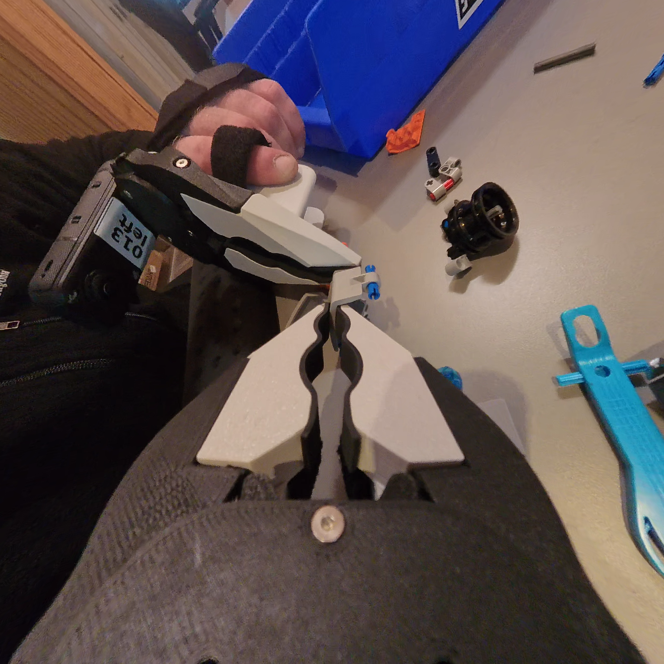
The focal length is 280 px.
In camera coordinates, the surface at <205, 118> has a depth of 0.16m.
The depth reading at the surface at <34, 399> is 0.18m.
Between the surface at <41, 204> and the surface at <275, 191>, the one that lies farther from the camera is the surface at <41, 204>.
